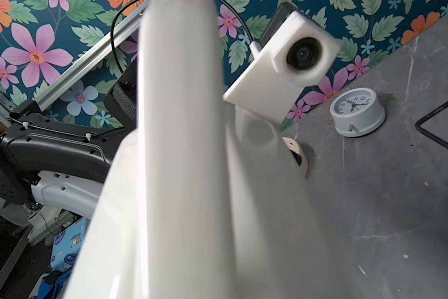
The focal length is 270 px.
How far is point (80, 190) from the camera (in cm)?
39.6
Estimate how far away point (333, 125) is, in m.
0.57
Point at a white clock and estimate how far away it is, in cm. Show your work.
Position in the image: (355, 108)
Edges: (351, 89), (364, 134)
Span in pixels = √((364 − 351)² + (134 − 89)²) = 47 px
Physical span ≈ 9.2 cm
Depth = focal length × physical span ÷ span in pixels = 270 × 9.2 ÷ 47 = 52.9 cm
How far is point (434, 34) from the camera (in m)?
0.57
